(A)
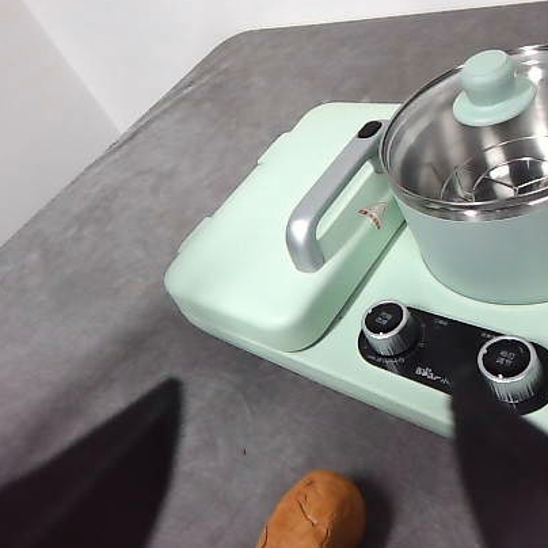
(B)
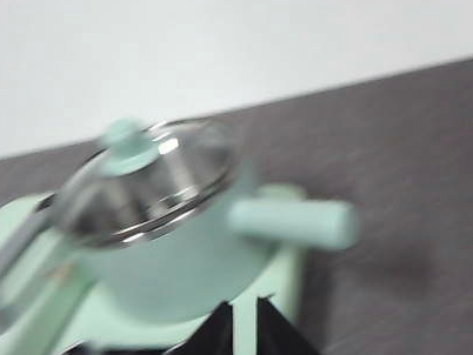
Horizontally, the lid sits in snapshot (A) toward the right.
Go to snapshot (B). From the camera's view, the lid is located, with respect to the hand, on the left.
